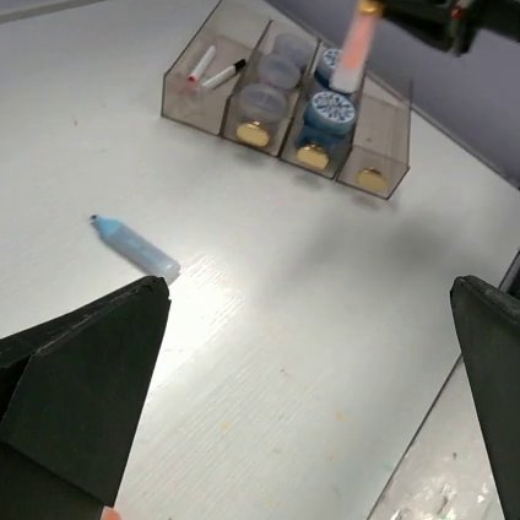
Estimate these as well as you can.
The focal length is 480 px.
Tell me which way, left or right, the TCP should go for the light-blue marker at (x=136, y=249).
left
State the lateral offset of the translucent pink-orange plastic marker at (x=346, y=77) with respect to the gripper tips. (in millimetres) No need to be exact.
right 24
